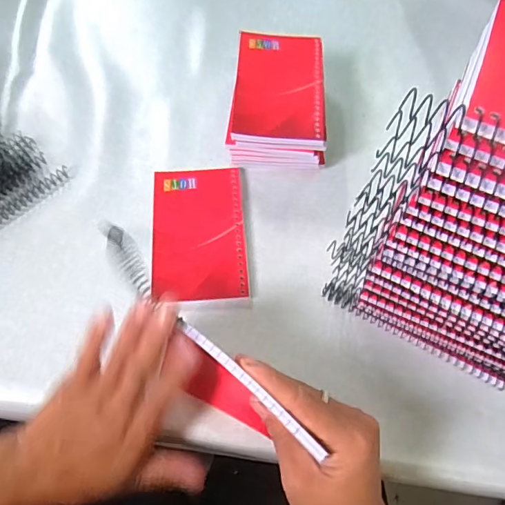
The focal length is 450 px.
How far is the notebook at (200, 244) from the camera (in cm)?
39.1
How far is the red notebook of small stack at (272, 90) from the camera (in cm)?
41.1
